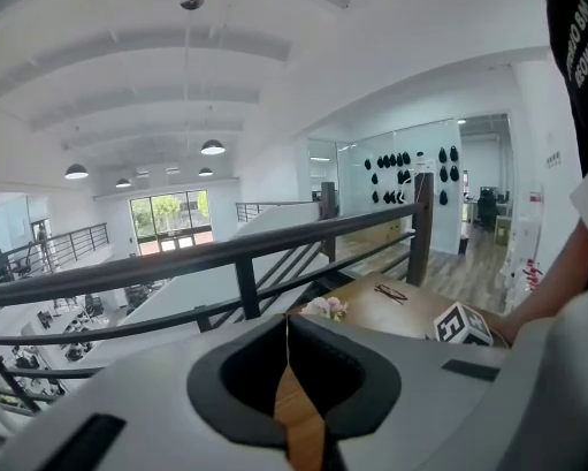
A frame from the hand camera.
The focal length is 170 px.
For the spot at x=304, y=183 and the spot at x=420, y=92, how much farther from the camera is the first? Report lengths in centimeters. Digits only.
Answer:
196
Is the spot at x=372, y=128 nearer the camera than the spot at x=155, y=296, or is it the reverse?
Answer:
spot at x=155, y=296
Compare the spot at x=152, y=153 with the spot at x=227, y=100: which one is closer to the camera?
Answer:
spot at x=227, y=100
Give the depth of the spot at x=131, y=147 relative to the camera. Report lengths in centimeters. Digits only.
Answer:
361
